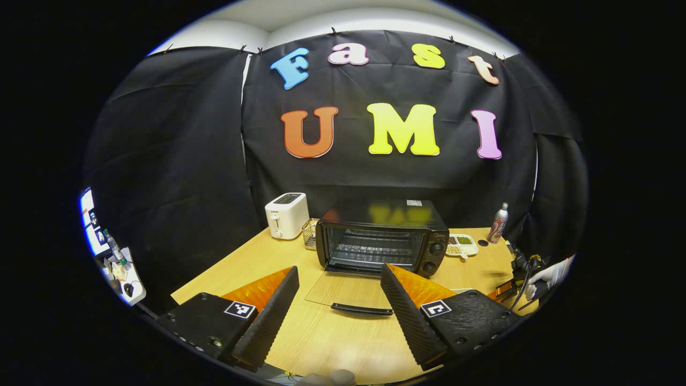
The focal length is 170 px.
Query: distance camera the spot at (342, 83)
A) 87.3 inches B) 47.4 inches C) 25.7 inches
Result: C) 25.7 inches
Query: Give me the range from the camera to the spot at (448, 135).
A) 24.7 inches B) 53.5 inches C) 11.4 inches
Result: A) 24.7 inches
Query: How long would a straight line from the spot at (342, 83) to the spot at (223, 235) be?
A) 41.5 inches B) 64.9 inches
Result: A) 41.5 inches
